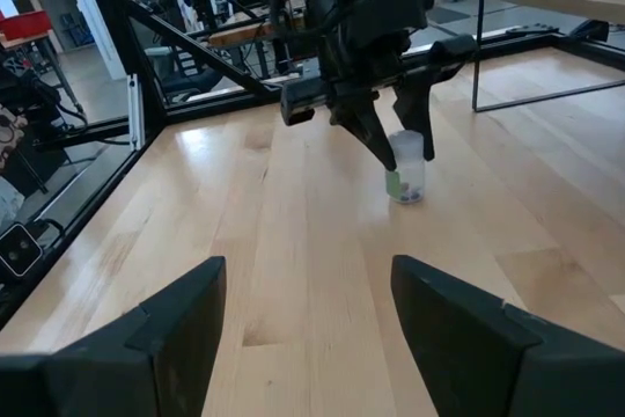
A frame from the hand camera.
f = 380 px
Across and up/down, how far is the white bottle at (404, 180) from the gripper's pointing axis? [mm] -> Move 104 mm to the right and 41 mm down.
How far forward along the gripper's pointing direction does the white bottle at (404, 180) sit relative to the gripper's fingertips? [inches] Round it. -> The white bottle at (404, 180) is 9 in ahead.
